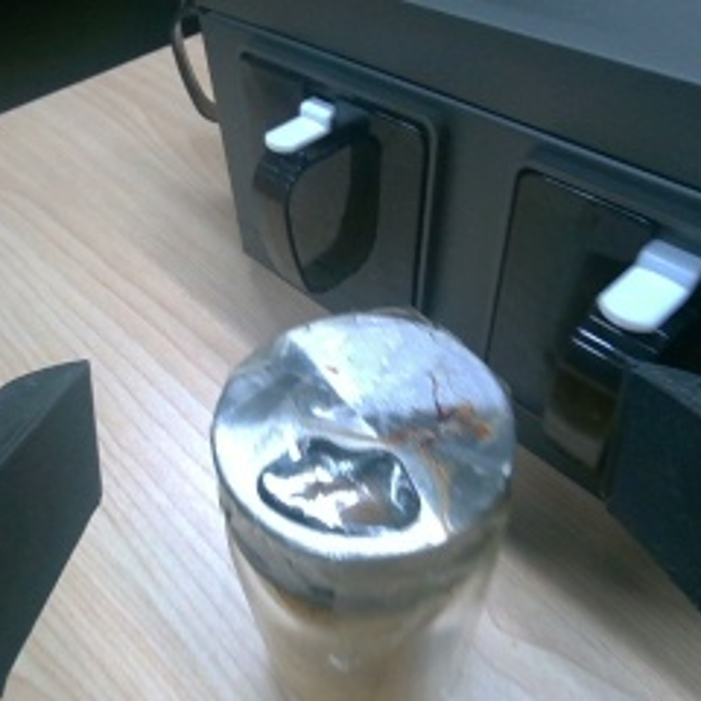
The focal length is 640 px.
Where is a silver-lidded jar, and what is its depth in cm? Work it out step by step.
Location: (363, 416)
Endpoints: (222, 508), (505, 501)
Size in pixels = sqrt((505 - 222)^2 + (508 - 501)^2) = 283 px
True size: about 5.2 cm
Distance from the camera = focal length * true size / size in pixels = 640 * 5.2 / 283 = 11.8 cm
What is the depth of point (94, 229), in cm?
35.5
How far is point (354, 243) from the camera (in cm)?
23.0
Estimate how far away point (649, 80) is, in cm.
14.6
